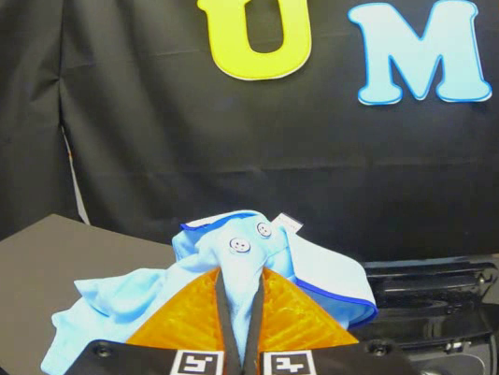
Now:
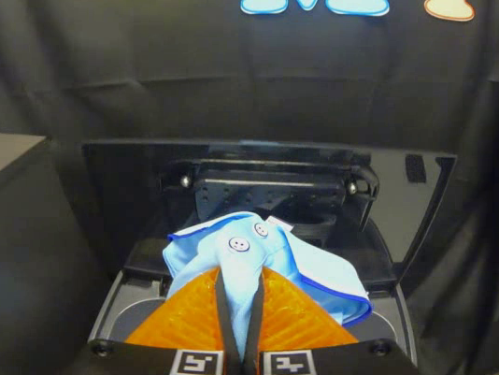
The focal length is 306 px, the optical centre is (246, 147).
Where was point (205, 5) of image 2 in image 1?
[323, 95]
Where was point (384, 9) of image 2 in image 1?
[487, 94]
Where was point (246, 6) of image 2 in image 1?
[363, 97]
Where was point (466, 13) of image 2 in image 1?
out of view
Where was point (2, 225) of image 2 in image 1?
hidden
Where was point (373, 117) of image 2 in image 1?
[476, 194]
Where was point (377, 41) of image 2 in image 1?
[482, 125]
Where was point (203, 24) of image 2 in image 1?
[325, 115]
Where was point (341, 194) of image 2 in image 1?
[479, 295]
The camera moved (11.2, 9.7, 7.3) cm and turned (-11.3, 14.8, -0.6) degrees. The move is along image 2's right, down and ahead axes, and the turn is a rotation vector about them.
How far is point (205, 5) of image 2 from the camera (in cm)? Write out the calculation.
In image 1: (323, 95)
Lens distortion: too large to triangulate
Depth by eye ≈ 65.9 cm
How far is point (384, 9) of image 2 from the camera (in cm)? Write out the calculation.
In image 1: (487, 94)
Lens distortion: too large to triangulate
Depth by eye ≈ 61.0 cm
